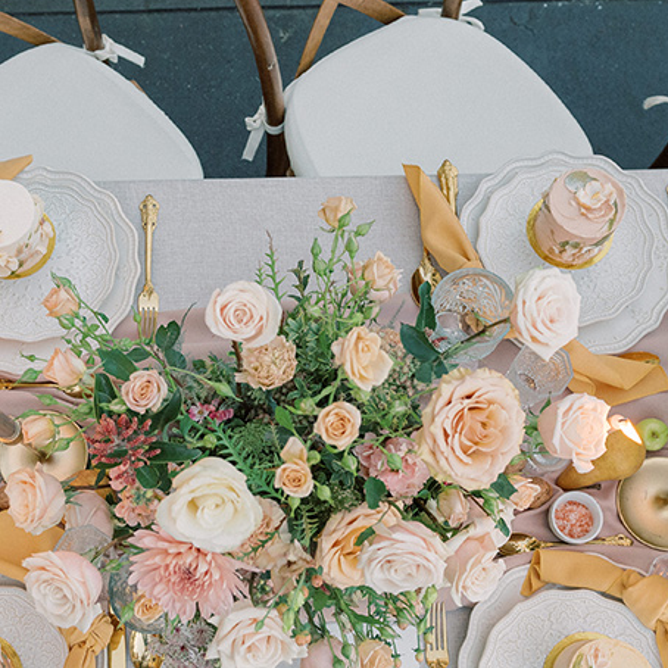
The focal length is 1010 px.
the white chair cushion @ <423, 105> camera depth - 1.52 meters
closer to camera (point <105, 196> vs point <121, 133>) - point <105, 196>
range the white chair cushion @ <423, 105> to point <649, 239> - 0.45 meters
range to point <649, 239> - 1.22 meters
